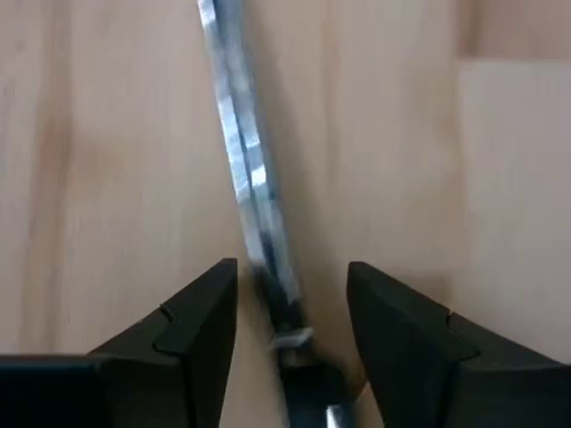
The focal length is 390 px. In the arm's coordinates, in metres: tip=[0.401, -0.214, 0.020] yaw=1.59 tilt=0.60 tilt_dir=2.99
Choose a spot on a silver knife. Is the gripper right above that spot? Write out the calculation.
Silver knife: pixel (248, 195)
Where the gripper would land: (295, 284)
Offset right in the picture ≈ -0.013 m
Offset up in the picture ≈ 0.026 m
Picture right, in the arm's axes = (cos(yaw), sin(yaw)) = (cos(1.59), sin(1.59)) = (-0.019, 1.000)
Picture up, in the arm's axes = (-sin(yaw), cos(yaw)) = (-1.000, -0.019)
Move = offset right × picture right + offset up × picture up = -0.013 × (-0.019, 1.000) + 0.026 × (-1.000, -0.019) = (-0.026, -0.013) m
New position = tip + move = (0.401, -0.214) + (-0.026, -0.013) = (0.375, -0.227) m
Distance to move = √((-0.026)² + (-0.013)²) = 0.029 m
Lined up (within 0.02 m)? 0.029 ≥ 0.02, so no
